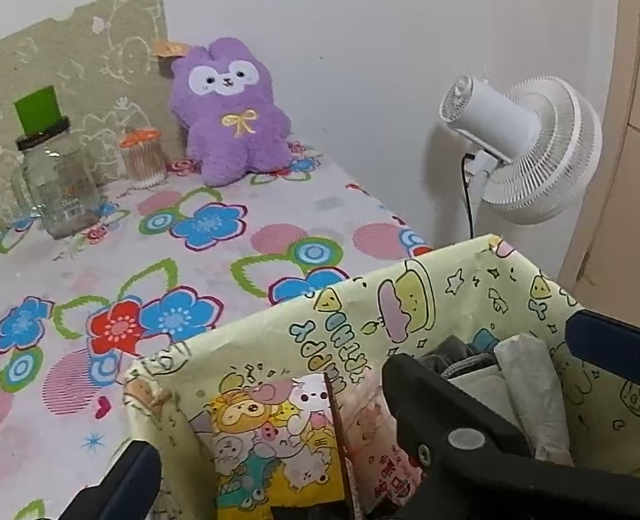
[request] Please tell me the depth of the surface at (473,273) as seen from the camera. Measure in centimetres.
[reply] 20.1 cm
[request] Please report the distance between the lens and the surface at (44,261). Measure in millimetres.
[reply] 404 mm
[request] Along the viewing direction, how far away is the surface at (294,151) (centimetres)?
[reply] 56.9 cm
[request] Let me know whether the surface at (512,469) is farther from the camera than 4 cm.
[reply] yes
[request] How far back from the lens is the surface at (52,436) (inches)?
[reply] 8.6 in
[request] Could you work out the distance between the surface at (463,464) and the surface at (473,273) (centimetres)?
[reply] 15.0 cm
